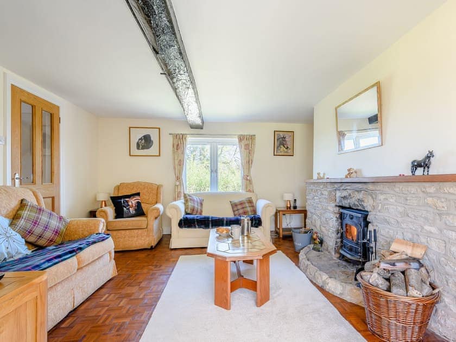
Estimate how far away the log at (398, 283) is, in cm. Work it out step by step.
Endpoints: (397, 271), (399, 295)
Actual size ~ 17.0 cm
Size in the image = sqrt((399 - 397)**2 + (295 - 271)**2) = 24 px
Focal length ~ 210 px
Depth = focal length * actual size / size in the image = 210 * 17.0 / 24 = 148.8 cm
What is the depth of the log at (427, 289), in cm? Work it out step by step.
Endpoints: (423, 281), (423, 296)
Actual size ~ 10.1 cm
Size in the image = 296 - 281 = 15 px
Depth = focal length * actual size / size in the image = 210 * 10.1 / 15 = 141.4 cm
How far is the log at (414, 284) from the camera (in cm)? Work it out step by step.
Endpoints: (412, 268), (414, 296)
Actual size ~ 19.6 cm
Size in the image = sqrt((414 - 412)**2 + (296 - 268)**2) = 28 px
Depth = focal length * actual size / size in the image = 210 * 19.6 / 28 = 147.0 cm
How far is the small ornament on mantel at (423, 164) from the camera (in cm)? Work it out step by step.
Endpoints: (428, 150), (428, 174)
Actual size ~ 18.8 cm
Size in the image = 174 - 150 = 24 px
Depth = focal length * actual size / size in the image = 210 * 18.8 / 24 = 164.5 cm
